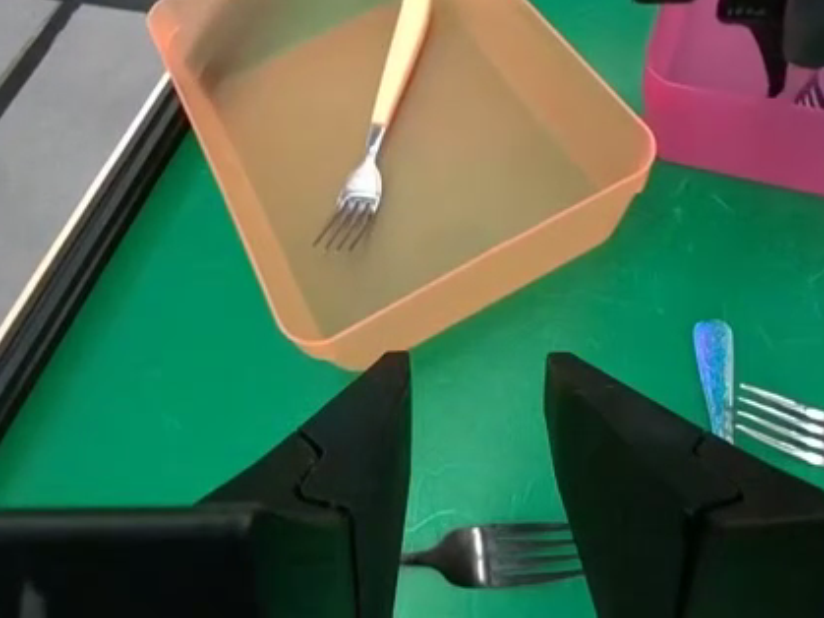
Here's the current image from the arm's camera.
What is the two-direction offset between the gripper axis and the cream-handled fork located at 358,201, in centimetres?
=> 4.6 centimetres left, 3.3 centimetres down
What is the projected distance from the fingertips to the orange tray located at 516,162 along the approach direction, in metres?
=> 0.271 metres
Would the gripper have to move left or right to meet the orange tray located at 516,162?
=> right
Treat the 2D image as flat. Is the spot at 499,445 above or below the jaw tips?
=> below
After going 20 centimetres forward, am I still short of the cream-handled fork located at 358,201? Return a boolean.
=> true
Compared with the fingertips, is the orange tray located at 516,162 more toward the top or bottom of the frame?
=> top
